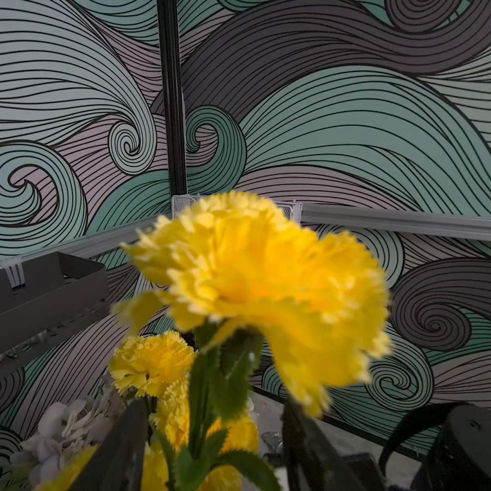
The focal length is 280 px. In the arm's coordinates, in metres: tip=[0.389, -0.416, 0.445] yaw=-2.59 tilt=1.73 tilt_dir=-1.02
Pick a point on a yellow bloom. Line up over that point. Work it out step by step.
Yellow bloom: pixel (152, 360)
Where the gripper would land: (214, 414)
Error right in the picture ≈ -0.054 m
Error up in the picture ≈ 0.112 m
Picture right, in the arm's axes = (cos(yaw), sin(yaw)) = (cos(-2.59), sin(-2.59)) = (-0.852, -0.524)
Picture up, in the arm's axes = (-sin(yaw), cos(yaw)) = (0.524, -0.852)
Move = error right × picture right + error up × picture up = -0.054 × (-0.852, -0.524) + 0.112 × (0.524, -0.852) = (0.105, -0.067) m
New position = tip + move = (0.389, -0.416) + (0.105, -0.067) = (0.494, -0.483) m
Length of the move = √(0.105² + (-0.067)²) = 0.125 m
Lined up to begin with (within 0.02 m)? 0.125 ≥ 0.02, so no
